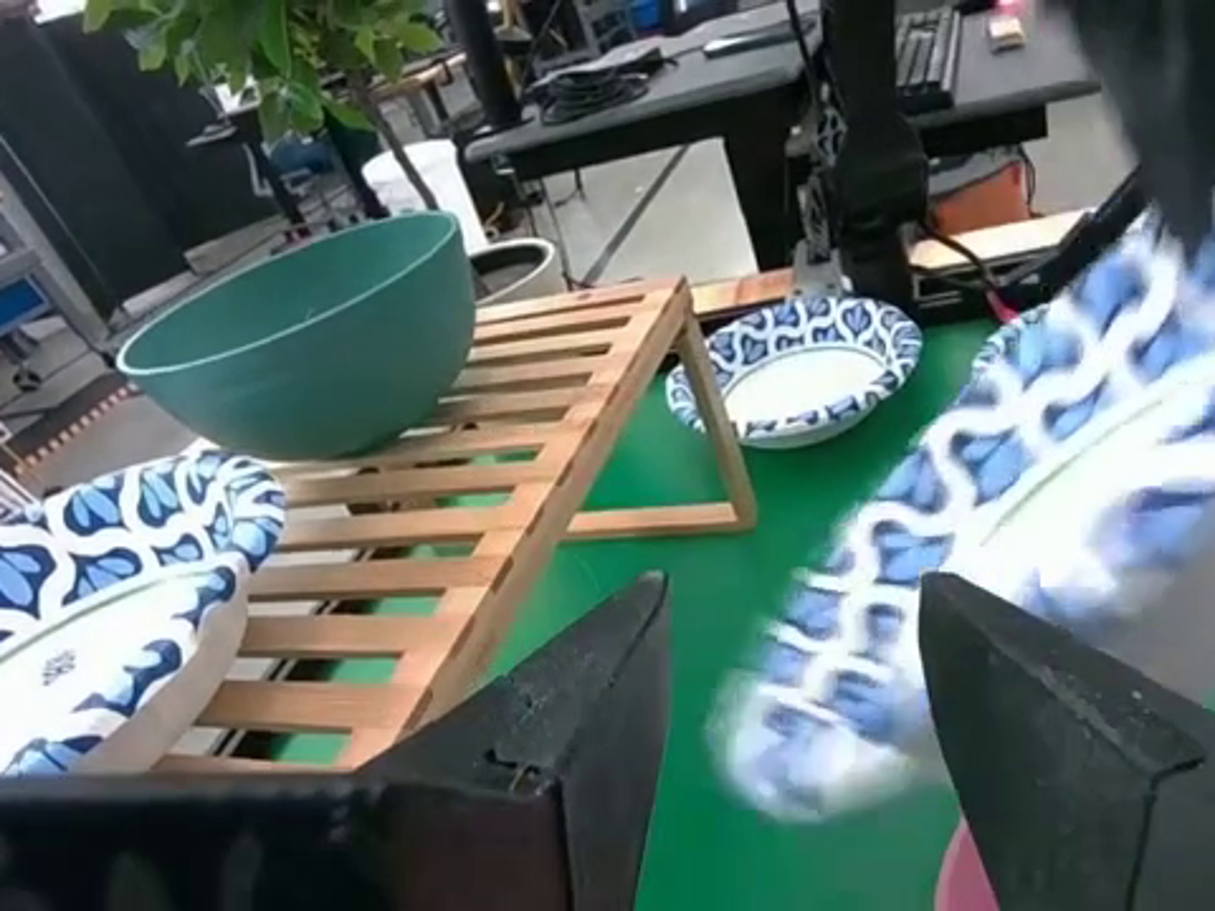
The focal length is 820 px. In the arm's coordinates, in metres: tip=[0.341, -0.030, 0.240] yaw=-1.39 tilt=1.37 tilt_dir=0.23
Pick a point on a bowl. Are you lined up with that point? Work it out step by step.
Bowl: at (307, 355)
Spot straight below the gripper: below the picture
Gap right in the picture ≈ -0.178 m
Gap up in the picture ≈ 0.202 m
Picture right, in the arm's axes = (cos(yaw), sin(yaw)) = (cos(-1.39), sin(-1.39)) = (0.180, -0.984)
Picture up, in the arm's axes = (-sin(yaw), cos(yaw)) = (0.984, 0.180)
Move = gap right × picture right + gap up × picture up = -0.178 × (0.180, -0.984) + 0.202 × (0.984, 0.180) = (0.167, 0.212) m
New position = tip + move = (0.341, -0.030) + (0.167, 0.212) = (0.508, 0.182) m
Length of the move = √(0.167² + 0.212²) = 0.270 m
Lined up (within 0.02 m)? 0.270 ≥ 0.02, so no
